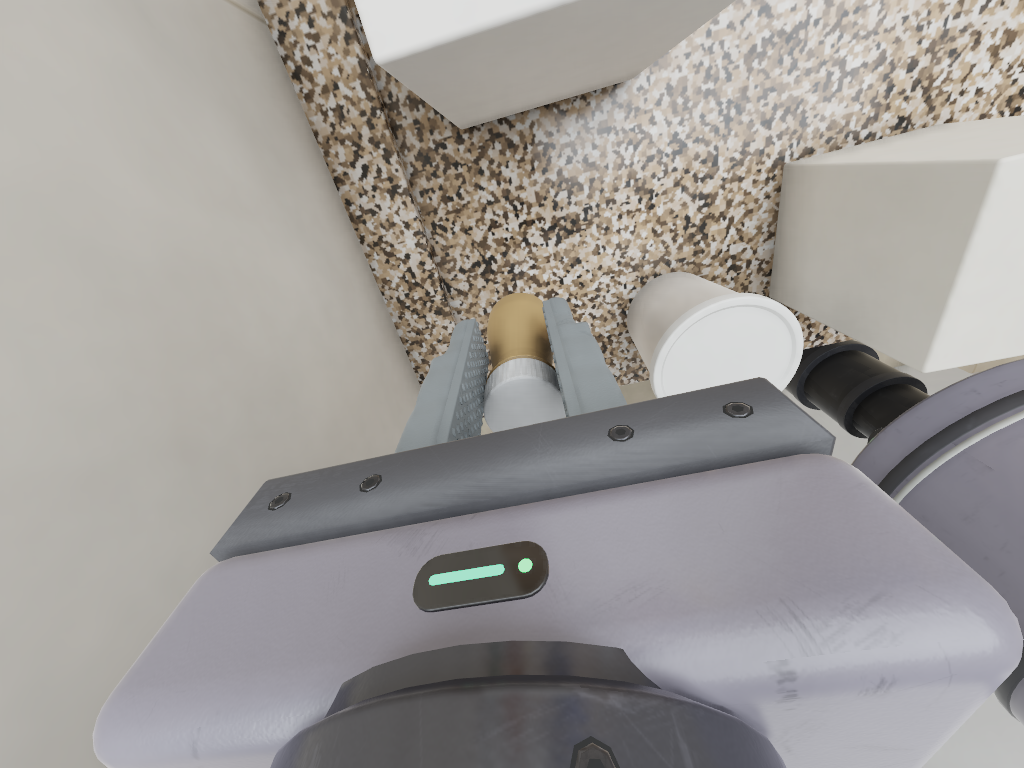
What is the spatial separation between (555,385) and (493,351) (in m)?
0.05

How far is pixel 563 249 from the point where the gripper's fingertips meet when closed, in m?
0.17

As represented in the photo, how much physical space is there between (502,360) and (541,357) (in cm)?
1.9

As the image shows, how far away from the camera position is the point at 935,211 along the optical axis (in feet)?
0.62

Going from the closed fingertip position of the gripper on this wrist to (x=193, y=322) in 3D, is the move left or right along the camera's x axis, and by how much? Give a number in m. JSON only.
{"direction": "left", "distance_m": 0.130}

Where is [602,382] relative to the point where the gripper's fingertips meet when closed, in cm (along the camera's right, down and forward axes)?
(2.4, 2.6, -8.1)

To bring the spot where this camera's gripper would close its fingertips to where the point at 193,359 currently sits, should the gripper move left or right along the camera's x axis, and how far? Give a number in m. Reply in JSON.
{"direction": "left", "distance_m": 0.127}

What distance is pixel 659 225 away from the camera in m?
0.31

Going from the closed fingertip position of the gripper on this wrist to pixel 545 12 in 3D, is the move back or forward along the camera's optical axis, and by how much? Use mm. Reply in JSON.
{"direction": "back", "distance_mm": 82}

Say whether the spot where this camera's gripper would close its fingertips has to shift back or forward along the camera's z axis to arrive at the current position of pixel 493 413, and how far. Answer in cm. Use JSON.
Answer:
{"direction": "back", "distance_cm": 3.5}

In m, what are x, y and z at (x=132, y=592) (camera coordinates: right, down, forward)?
(-0.115, 0.063, 0.112)

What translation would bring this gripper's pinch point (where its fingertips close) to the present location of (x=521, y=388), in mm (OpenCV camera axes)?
(2, 28, -41)

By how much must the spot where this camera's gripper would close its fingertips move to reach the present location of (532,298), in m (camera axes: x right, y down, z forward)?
(0.011, -0.024, 0.032)

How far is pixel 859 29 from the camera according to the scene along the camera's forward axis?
250 millimetres

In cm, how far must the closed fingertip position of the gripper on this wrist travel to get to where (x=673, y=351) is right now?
12.9

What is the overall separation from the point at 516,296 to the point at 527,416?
92 millimetres

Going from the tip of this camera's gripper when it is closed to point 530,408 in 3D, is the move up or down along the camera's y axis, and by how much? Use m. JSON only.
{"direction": "down", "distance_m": 0.036}

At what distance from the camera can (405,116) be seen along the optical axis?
0.28 m

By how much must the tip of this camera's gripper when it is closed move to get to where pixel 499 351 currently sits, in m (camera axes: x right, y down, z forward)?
(-0.007, 0.011, -0.008)

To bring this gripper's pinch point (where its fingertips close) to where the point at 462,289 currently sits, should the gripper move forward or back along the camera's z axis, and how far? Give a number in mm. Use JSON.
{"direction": "forward", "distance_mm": 156}
